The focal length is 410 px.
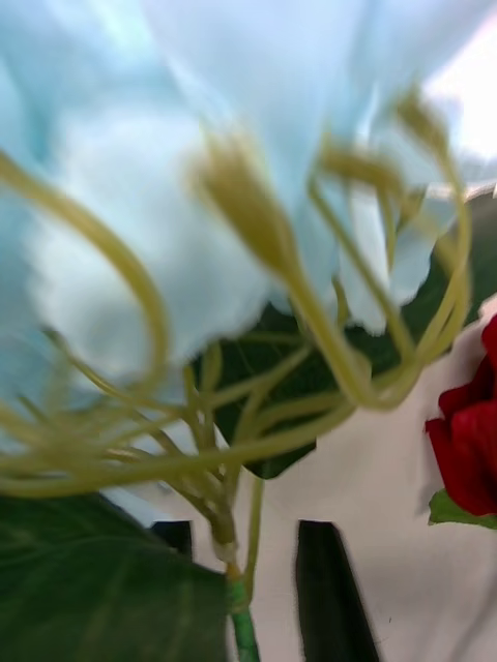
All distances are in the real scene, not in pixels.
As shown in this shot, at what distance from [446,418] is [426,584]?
0.06 m

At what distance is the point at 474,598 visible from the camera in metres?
0.14

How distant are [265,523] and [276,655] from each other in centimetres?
4.5

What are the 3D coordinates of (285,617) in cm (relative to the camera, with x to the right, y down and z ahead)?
(1.3, 9.2, 12.9)

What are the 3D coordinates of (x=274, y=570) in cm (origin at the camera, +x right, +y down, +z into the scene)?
(0.9, 7.6, 12.8)

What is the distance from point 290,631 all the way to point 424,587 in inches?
1.93

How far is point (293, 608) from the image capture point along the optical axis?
130mm

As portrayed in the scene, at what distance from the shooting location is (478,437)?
11.1 centimetres

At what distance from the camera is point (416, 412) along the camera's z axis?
0.14 m

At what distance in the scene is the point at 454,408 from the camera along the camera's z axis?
5.18 inches

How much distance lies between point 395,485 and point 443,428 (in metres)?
0.03

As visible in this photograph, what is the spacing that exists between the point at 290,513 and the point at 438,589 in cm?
6.4

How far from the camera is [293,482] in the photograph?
0.419 feet

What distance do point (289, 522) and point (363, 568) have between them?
3.2 centimetres

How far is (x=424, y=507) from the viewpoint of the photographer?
138mm

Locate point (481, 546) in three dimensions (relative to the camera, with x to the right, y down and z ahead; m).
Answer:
(0.084, 0.077, 0.143)

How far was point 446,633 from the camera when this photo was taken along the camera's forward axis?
142 mm

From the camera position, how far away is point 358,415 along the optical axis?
13.1cm
